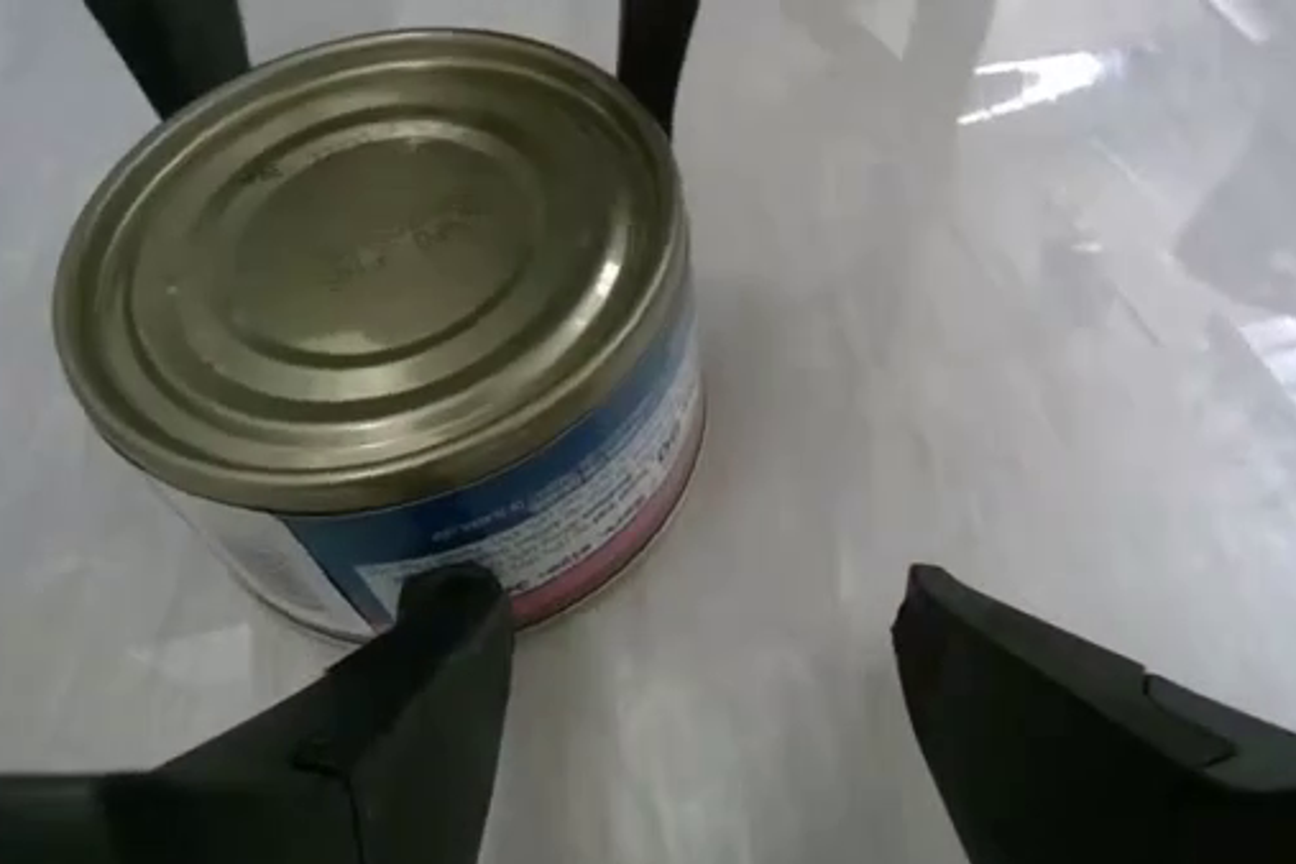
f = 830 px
the top tin physical width	7.0cm
